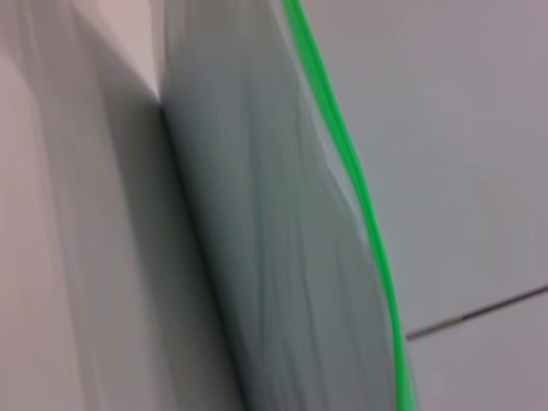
- line length pixel (500, 142) to pixel (454, 170) (cm): 4.3
- d(pixel (497, 173), pixel (480, 260)) (cm): 7.1
- depth to pixel (480, 260) (cm): 37.9
